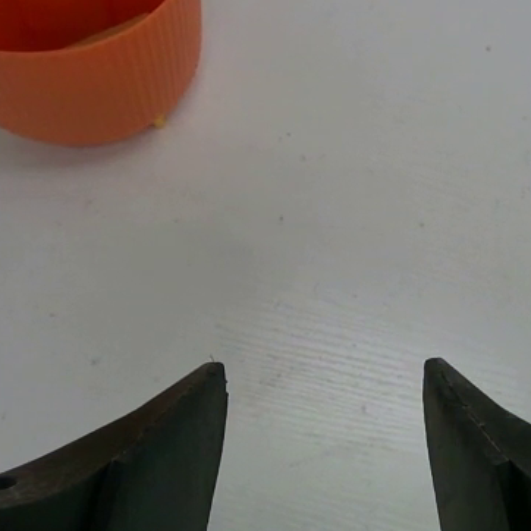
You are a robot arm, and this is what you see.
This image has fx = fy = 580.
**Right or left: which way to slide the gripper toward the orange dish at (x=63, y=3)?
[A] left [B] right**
[A]

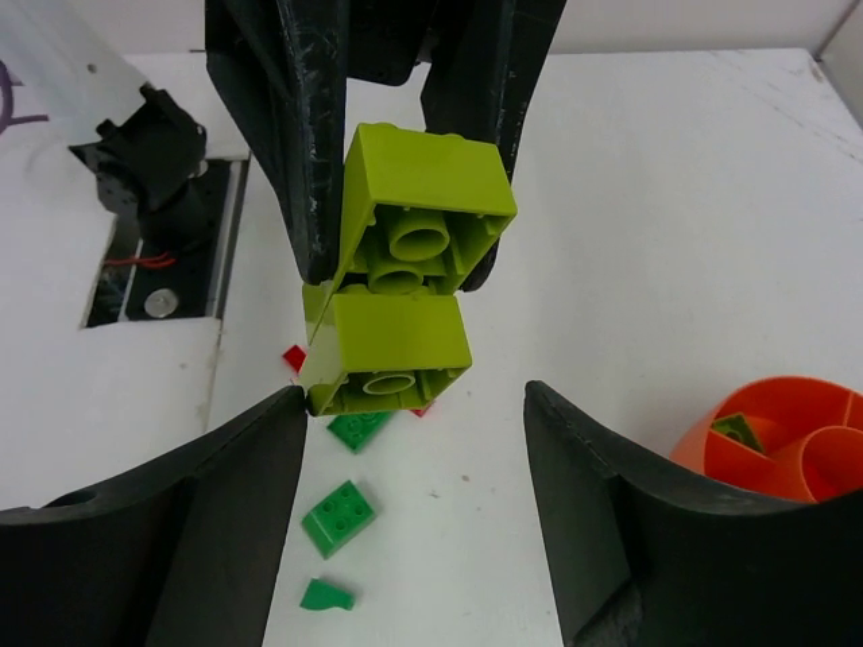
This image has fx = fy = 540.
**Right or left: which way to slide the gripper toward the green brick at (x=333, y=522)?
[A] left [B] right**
[A]

